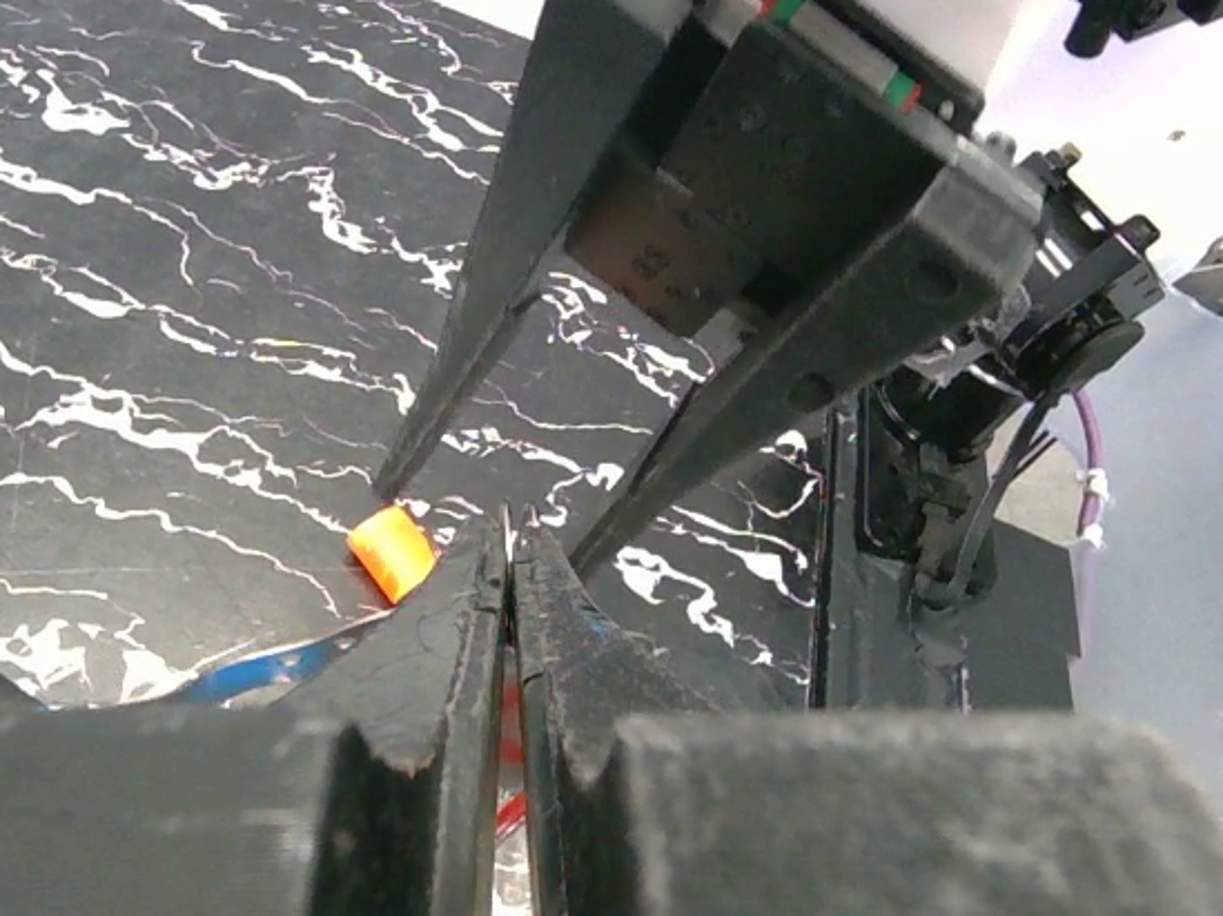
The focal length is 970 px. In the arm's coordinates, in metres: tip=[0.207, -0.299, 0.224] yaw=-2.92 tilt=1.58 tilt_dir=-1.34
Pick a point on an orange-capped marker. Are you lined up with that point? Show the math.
Orange-capped marker: at (386, 540)
Going straight down, the gripper lands at: (337, 891)
Gap right in the image ~ 0.000 m
Gap up in the image ~ 0.119 m
Image right, in the arm's axes = (cos(yaw), sin(yaw)) = (cos(-2.92), sin(-2.92)) = (-0.976, -0.220)
Image up, in the arm's axes = (-sin(yaw), cos(yaw)) = (0.220, -0.976)
Move = gap right * image right + gap up * image up = 0.000 * (-0.976, -0.220) + 0.119 * (0.220, -0.976) = (0.026, -0.116) m
Goal = tip + move = (0.207, -0.299) + (0.026, -0.116) = (0.233, -0.415) m
Distance to move = sqrt(0.026**2 + (-0.116)**2) = 0.119 m
Lined up (within 0.02 m)? 0.119 >= 0.02, so no
